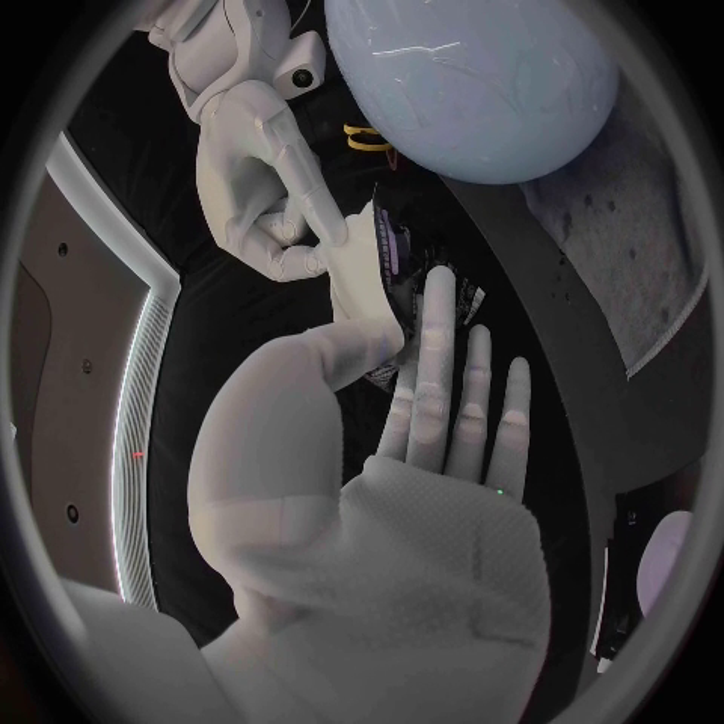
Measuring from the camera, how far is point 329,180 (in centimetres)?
74.3

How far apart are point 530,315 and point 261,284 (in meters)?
0.935

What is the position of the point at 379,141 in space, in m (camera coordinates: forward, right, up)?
(0.255, 0.022, 0.279)

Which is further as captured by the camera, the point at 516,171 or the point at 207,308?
the point at 207,308

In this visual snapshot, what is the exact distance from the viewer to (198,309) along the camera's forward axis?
0.910m

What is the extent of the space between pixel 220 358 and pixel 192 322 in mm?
403

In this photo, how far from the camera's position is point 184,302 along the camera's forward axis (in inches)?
38.64

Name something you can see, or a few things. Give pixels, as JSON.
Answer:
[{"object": "balloon", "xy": [468, 77]}, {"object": "packet", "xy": [398, 264]}]

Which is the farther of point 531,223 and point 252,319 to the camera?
point 252,319

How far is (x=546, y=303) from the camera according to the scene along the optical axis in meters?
0.188

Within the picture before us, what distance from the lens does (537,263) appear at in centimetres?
18.7

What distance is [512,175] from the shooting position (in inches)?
3.17

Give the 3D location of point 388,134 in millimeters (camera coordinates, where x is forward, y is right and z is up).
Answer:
(95, 14, 109)

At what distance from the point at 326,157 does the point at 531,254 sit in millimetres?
893

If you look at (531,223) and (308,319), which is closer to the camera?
(531,223)

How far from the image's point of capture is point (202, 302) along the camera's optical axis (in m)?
0.916

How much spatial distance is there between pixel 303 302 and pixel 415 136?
2.329 ft

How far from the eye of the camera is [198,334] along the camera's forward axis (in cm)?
84.8
